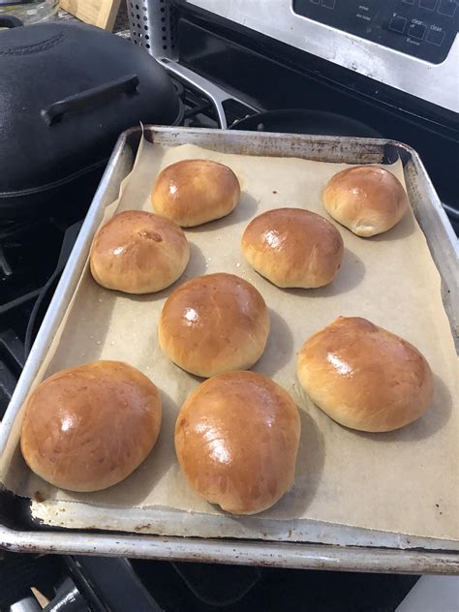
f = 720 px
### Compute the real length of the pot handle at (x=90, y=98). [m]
0.104 metres.

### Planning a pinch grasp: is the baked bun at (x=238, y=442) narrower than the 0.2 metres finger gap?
Yep.

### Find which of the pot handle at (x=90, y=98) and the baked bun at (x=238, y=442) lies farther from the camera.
The pot handle.

